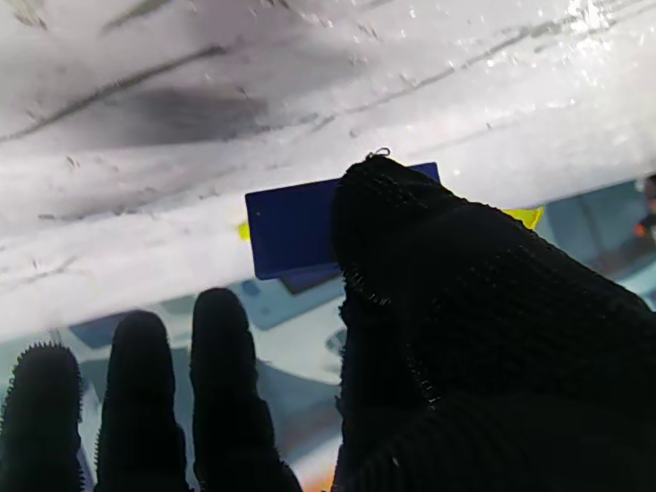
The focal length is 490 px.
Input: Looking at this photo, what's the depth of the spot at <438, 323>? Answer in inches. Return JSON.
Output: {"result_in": 2.7}
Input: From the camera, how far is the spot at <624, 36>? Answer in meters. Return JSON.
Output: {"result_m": 0.136}
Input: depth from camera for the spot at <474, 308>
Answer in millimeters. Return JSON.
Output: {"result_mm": 67}
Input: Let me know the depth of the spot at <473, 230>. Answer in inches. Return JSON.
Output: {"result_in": 3.0}
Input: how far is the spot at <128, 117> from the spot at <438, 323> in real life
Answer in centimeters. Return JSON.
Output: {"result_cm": 6.6}
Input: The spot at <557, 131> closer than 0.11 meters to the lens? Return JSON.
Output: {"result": false}
